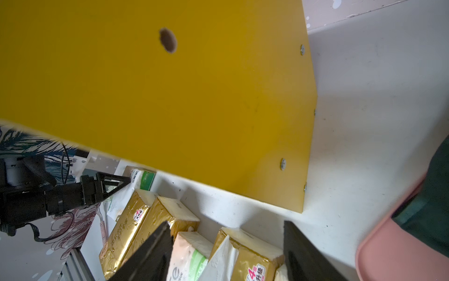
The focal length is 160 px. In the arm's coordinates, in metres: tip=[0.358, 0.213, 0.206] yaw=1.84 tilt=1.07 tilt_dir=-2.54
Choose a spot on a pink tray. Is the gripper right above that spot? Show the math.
Pink tray: pixel (392, 256)
Where the gripper would land: (290, 232)
Offset right in the image ≈ 0.107 m
Offset up in the image ≈ -0.021 m
Image right, in the arm's axes = (cos(yaw), sin(yaw)) = (cos(1.84), sin(1.84)) = (-0.266, 0.964)
Image up, in the arm's axes = (-sin(yaw), cos(yaw)) = (-0.964, -0.266)
Move = offset right * image right + offset up * image up = 0.107 * (-0.266, 0.964) + (-0.021) * (-0.964, -0.266) = (-0.008, 0.109) m
Target = tip + move = (0.358, 0.213) + (-0.008, 0.109) = (0.350, 0.322) m
Distance to move = sqrt((-0.008)^2 + 0.109^2) = 0.109 m
Lined up (within 0.02 m)? 0.109 >= 0.02, so no
